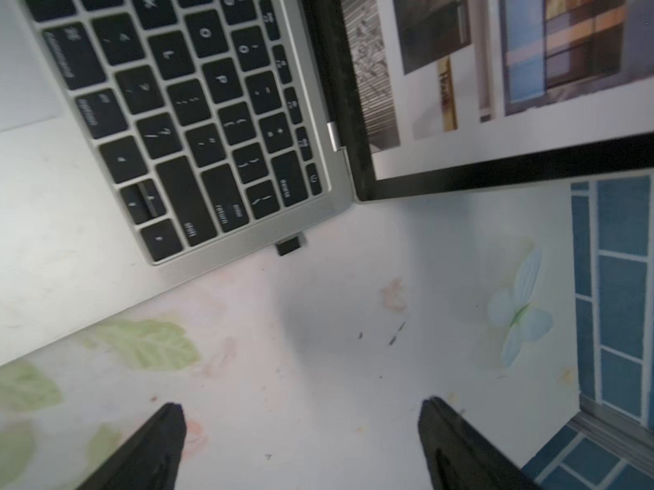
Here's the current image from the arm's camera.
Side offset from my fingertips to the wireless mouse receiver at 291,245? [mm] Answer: Maybe 3 mm to the left.
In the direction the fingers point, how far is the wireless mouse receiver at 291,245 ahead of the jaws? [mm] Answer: Roughly 94 mm.
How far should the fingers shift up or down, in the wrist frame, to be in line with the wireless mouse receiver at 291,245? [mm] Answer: Go 15 mm up.
